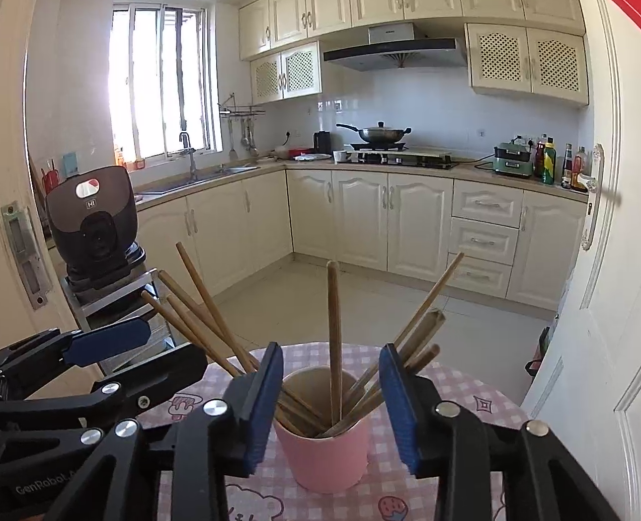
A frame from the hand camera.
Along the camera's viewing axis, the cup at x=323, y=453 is 19 centimeters out.
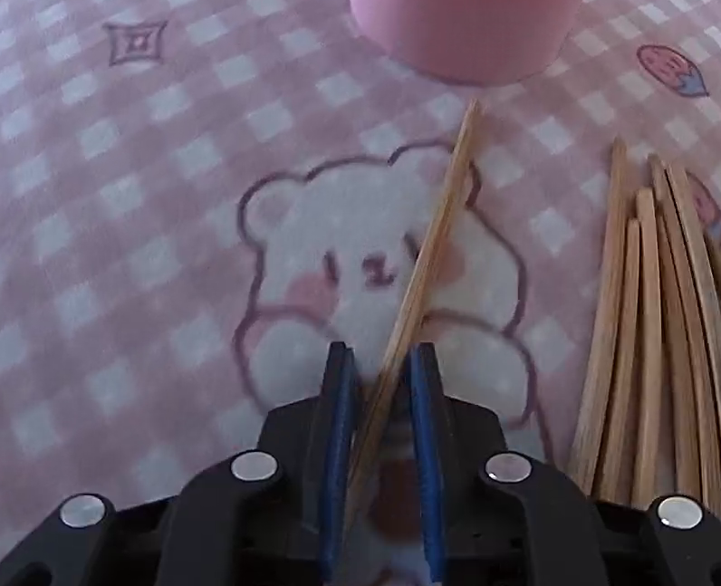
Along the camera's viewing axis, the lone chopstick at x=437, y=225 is 14 centimeters out.
